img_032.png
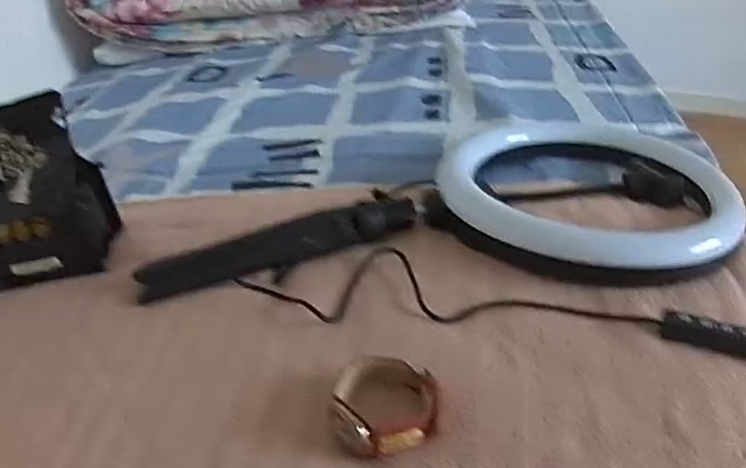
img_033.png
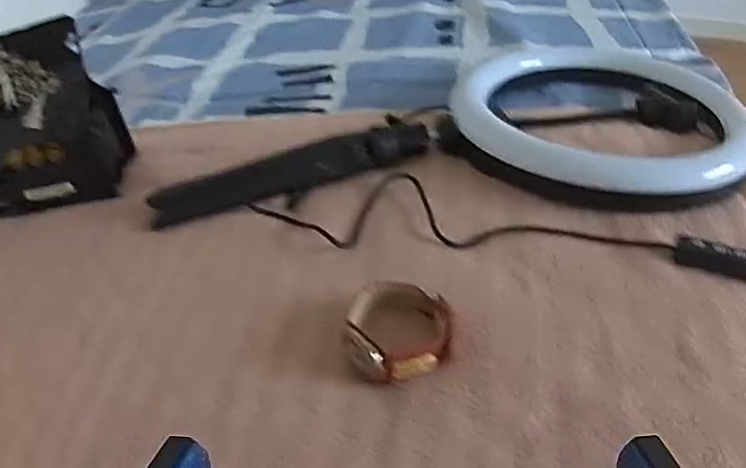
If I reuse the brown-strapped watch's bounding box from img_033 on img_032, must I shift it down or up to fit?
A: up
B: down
B: down
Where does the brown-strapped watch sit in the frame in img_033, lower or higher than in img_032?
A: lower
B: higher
B: higher
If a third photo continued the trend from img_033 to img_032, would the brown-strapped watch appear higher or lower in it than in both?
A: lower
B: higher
A: lower
